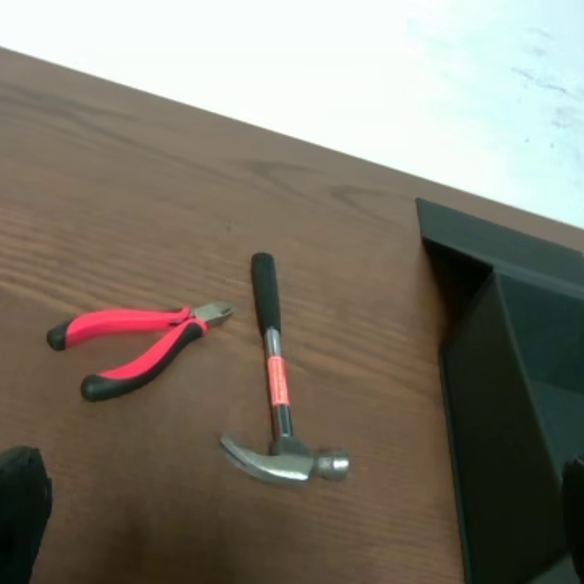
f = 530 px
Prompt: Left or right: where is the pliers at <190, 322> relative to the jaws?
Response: Left

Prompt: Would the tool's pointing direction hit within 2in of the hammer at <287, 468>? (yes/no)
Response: No

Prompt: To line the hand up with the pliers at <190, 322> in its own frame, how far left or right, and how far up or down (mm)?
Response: 70mm left; 83mm down

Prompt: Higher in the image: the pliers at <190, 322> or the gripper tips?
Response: The pliers at <190, 322>

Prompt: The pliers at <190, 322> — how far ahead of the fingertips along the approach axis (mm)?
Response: 207mm

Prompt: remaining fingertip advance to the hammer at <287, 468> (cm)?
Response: 12.8cm

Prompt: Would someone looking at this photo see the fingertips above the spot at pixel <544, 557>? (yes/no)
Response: Yes

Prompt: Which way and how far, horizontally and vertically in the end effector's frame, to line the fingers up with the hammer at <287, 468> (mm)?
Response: 9mm left; 123mm down

